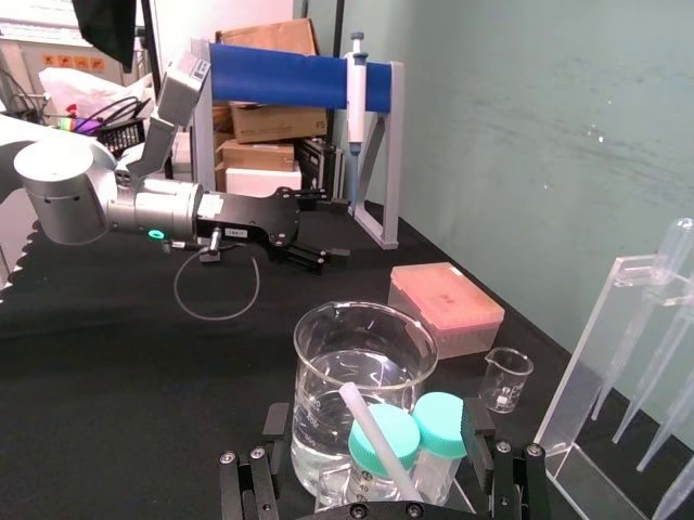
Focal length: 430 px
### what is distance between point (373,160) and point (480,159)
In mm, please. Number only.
387

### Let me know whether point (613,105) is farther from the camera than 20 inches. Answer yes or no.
yes

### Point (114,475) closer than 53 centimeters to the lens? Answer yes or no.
yes

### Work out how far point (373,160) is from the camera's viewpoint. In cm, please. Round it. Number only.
76

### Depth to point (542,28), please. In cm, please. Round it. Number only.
82

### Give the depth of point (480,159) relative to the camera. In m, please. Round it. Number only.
1.02

